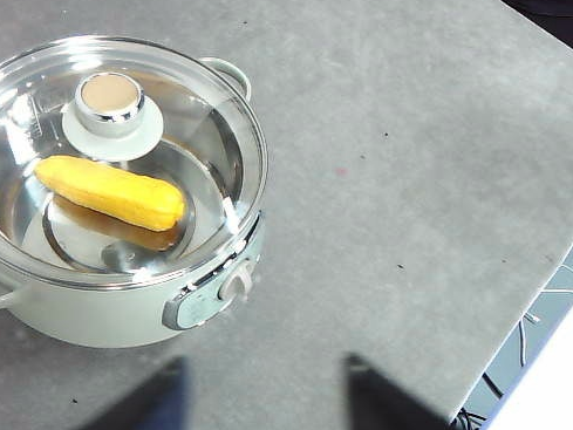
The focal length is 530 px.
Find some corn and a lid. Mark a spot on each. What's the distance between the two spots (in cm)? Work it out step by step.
Corn: pixel (145, 202), depth ≈ 43.5 cm
Lid: pixel (135, 106), depth ≈ 36.8 cm
Difference across the image ≈ 5.9 cm
Depth difference = 43.5 - 36.8 = 6.7 cm
Straight-line distance = √(difference across the image² + depth difference²) = √(5.9² + 6.7²) = 8.9 cm
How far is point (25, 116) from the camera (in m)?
0.425
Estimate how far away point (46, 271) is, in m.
0.360
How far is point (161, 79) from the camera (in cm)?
46.4
